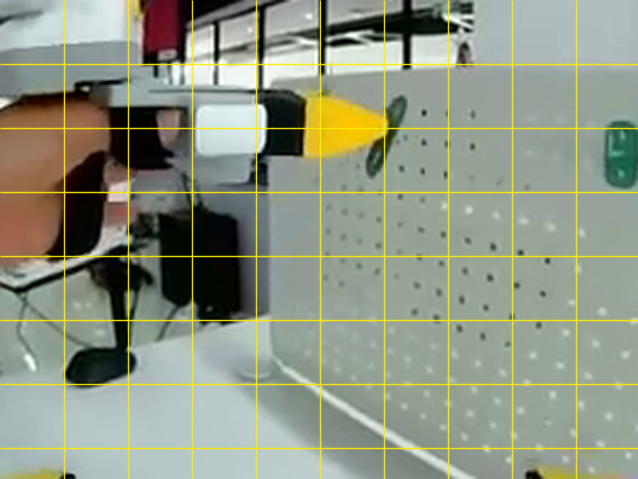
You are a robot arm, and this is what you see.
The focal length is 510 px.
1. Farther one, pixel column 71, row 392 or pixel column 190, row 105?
pixel column 71, row 392
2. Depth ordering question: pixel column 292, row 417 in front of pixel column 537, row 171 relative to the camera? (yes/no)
No.
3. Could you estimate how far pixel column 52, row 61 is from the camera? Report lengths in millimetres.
175
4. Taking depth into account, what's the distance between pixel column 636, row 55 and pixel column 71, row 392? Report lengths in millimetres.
2731
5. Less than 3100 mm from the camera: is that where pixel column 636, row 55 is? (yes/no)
Yes.
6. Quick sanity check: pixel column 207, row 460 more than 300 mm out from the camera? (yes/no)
Yes.
